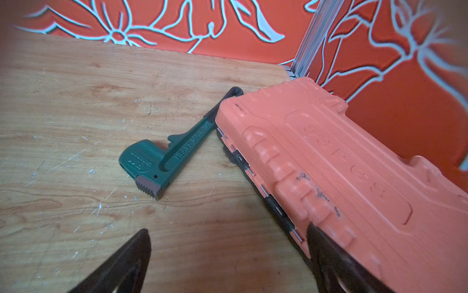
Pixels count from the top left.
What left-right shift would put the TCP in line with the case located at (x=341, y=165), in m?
Right 0.120 m

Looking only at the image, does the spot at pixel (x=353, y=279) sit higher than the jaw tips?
No

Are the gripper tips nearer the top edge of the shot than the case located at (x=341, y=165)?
No

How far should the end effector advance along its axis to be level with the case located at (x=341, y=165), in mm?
86 mm

